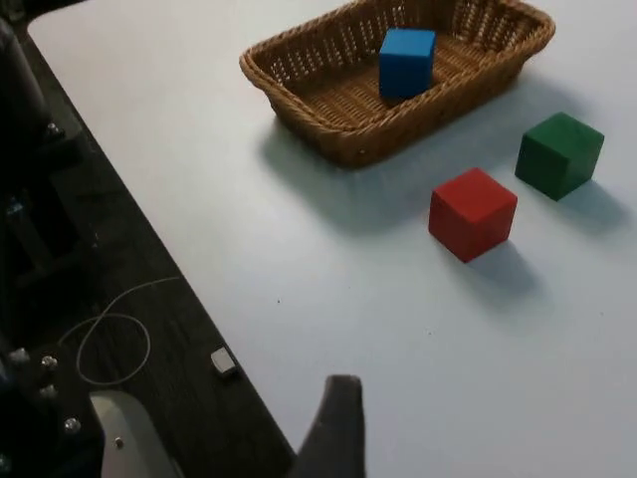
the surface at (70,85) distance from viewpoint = 73.2 cm
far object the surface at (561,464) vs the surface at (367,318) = the surface at (367,318)
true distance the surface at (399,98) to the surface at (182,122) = 23.7 cm
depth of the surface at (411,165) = 59.5 cm
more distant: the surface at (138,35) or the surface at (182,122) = the surface at (138,35)
